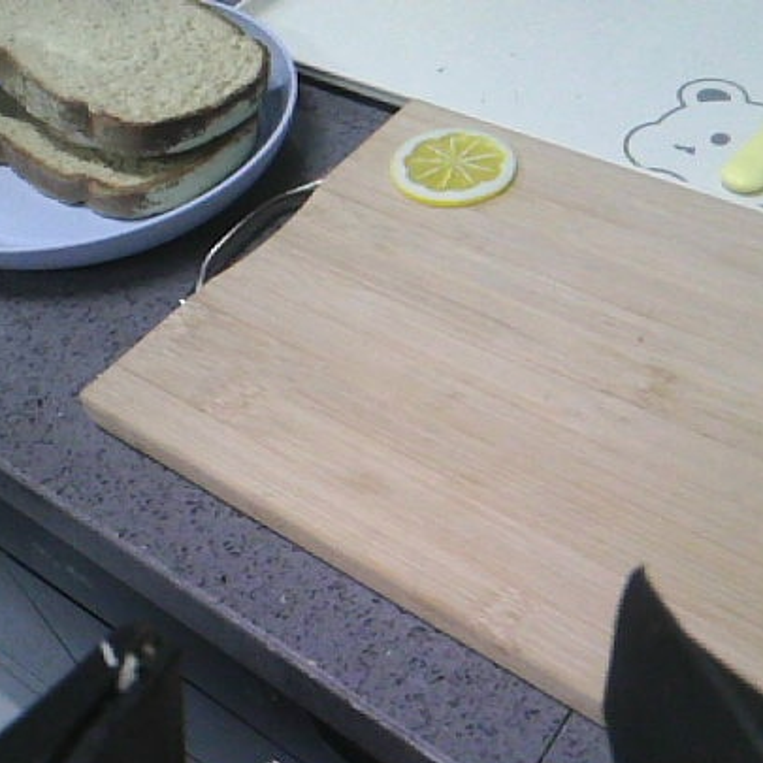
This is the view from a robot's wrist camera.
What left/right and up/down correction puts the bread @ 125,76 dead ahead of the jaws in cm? left 11.9 / up 7.3
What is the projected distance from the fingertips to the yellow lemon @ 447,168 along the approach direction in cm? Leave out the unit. 35.2
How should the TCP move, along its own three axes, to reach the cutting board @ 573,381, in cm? right 7.3 / down 3.5 / forward 23.9
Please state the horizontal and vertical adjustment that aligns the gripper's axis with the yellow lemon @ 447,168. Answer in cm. right 3.1 / up 3.3
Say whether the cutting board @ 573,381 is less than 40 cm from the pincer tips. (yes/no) yes
